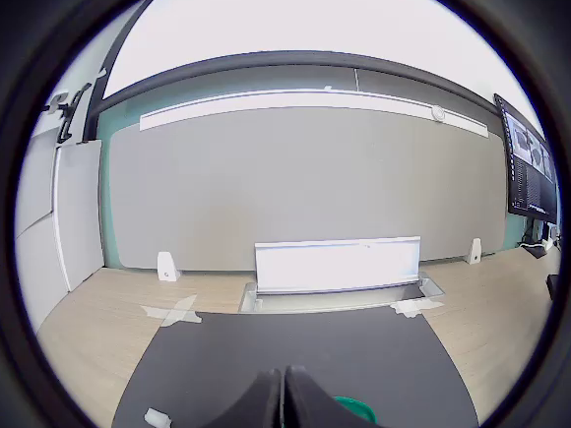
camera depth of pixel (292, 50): 16.6 in
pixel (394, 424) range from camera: 5.8 in
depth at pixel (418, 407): 6.3 in
